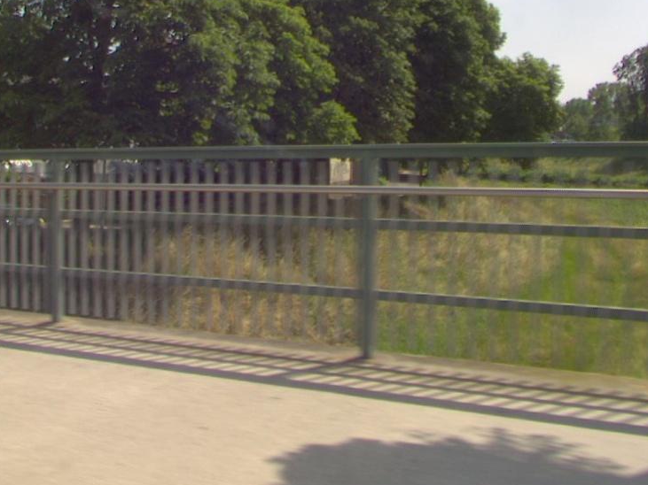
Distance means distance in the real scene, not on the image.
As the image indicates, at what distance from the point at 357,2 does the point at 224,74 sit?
19.3 meters

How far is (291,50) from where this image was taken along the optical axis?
32.2m

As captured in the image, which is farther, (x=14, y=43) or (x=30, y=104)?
(x=14, y=43)

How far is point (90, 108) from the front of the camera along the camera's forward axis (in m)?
22.9

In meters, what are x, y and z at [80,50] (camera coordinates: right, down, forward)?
(-7.12, -5.40, 24.48)

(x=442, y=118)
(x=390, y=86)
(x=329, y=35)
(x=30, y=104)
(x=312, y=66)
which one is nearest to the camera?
(x=30, y=104)

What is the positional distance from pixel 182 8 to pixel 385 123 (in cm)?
2015

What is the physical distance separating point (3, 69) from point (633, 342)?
23364mm

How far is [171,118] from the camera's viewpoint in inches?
996

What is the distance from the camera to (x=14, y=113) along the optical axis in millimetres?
22515

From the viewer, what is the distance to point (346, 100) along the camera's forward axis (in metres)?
40.3

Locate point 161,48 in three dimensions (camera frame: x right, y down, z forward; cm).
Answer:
(-467, -537, 2441)

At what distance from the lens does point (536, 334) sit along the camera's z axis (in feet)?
108

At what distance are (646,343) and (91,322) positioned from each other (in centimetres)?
2056

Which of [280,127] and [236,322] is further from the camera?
[280,127]

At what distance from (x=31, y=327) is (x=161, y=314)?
4.57 meters

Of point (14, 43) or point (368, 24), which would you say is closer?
point (14, 43)

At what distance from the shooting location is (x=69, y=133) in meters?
22.0

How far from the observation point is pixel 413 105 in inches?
1621

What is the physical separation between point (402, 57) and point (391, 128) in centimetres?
427

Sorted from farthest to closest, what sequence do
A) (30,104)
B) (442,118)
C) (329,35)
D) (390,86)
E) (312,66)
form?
1. (442,118)
2. (390,86)
3. (329,35)
4. (312,66)
5. (30,104)

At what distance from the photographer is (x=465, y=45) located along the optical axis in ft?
153

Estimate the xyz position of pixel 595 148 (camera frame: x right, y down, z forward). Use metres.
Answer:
(1.45, -0.50, 4.96)
